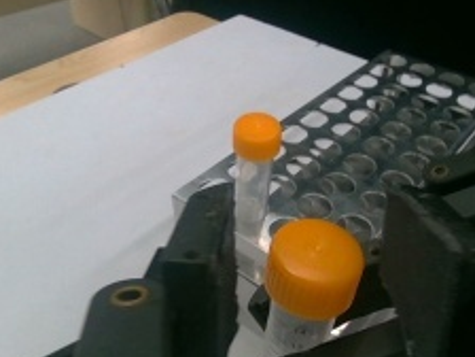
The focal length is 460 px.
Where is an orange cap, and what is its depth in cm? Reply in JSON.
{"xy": [255, 134], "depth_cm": 18.9}
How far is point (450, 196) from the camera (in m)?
0.13
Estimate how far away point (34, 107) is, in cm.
42.5
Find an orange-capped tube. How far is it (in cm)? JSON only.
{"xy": [314, 264], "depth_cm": 10.2}
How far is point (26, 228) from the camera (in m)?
0.32
